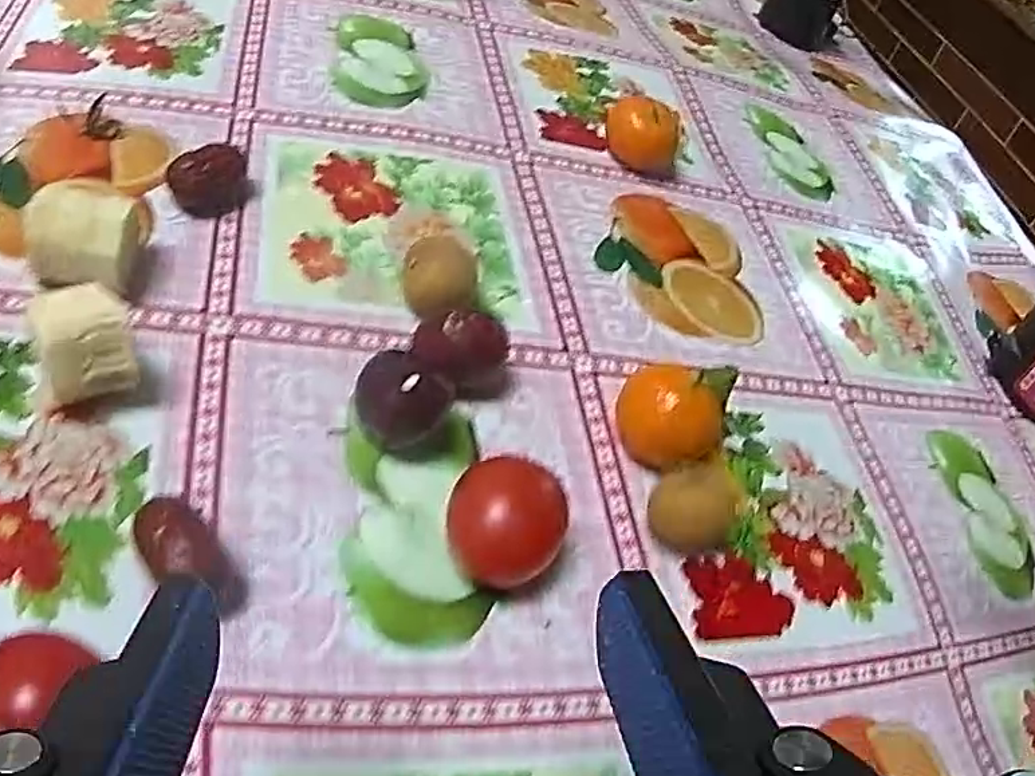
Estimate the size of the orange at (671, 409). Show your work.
Real span: about 3.3 cm
Opposite edges: (664, 469), (677, 365)
Apparent span = sqrt((677 - 664)^2 + (469 - 365)^2) = 105 px
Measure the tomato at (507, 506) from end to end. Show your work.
Real span: about 3.4 cm
Opposite edges: (507, 456), (507, 589)
Apparent span = 589 - 456 = 133 px
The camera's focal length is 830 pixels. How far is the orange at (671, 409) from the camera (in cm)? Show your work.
Distance = focal length * real span / apparent span = 830 * 3.3 / 105 = 26.1 cm
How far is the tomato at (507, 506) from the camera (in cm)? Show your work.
Distance = focal length * real span / apparent span = 830 * 3.4 / 133 = 21.2 cm
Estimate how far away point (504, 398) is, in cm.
26.6
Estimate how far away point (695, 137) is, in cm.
42.2
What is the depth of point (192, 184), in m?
0.28
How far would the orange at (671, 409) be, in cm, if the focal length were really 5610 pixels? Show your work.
Distance = focal length * real span / apparent span = 5610 * 3.3 / 105 = 176.3 cm
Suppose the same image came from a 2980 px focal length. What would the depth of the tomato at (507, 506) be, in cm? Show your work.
Distance = focal length * real span / apparent span = 2980 * 3.4 / 133 = 76.2 cm
